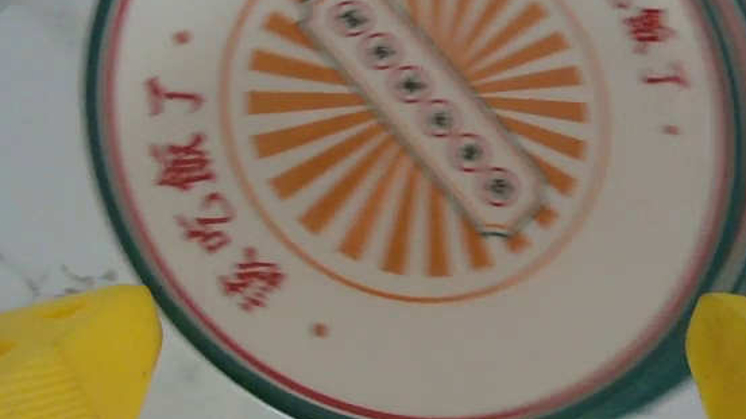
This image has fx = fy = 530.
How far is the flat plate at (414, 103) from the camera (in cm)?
14.3
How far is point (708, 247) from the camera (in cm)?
14.9
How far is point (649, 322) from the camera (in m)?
0.141
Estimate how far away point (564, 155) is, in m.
0.157
